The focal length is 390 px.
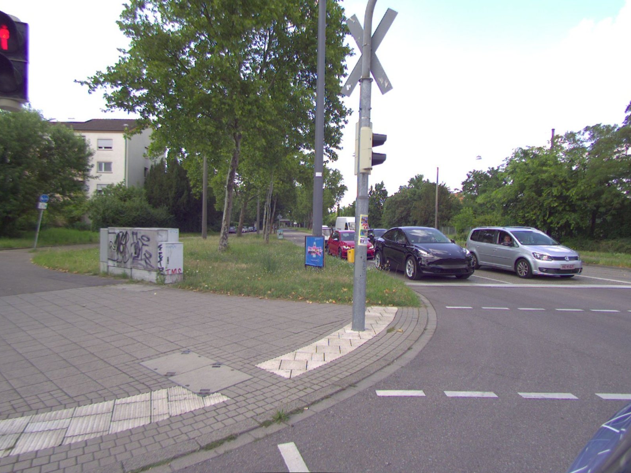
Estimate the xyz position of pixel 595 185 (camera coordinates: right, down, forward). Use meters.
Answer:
(20.77, -3.69, 29.90)

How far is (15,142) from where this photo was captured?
24304 mm

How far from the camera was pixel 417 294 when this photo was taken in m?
8.58

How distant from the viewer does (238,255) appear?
55.6 feet

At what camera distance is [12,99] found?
8.73 ft

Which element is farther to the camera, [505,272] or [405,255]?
[505,272]

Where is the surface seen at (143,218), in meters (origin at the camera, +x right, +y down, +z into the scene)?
(-18.29, -1.78, 40.95)

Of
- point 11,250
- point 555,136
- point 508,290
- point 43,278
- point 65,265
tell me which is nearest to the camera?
point 508,290

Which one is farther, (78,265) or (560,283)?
(78,265)

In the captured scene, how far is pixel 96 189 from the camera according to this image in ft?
158

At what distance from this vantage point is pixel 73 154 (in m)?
27.7

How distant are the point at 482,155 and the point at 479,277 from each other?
27777mm

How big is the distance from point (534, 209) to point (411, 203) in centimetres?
3968

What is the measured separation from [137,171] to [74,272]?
4308cm

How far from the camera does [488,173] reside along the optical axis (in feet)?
242

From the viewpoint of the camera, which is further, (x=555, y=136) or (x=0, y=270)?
(x=555, y=136)

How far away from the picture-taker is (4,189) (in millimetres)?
23208

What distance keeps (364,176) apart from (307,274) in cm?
548

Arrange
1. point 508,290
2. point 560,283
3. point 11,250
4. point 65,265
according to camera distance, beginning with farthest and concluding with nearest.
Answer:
point 11,250
point 65,265
point 560,283
point 508,290

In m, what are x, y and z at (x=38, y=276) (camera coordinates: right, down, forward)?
(-7.88, 1.11, 10.85)

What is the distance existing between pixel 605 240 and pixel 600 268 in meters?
18.9

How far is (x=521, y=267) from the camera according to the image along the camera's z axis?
1292cm

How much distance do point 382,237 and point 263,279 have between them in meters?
6.07
